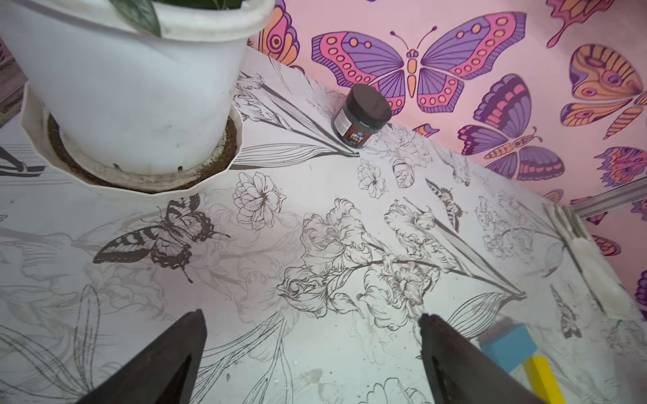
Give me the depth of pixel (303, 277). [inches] 8.6 in.
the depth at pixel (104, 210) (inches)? 6.9 in.
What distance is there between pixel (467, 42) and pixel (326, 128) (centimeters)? 27.3 cm.
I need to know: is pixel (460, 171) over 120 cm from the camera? No.
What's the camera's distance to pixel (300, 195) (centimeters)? 26.2 cm.
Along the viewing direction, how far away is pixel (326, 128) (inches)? 13.6 in.
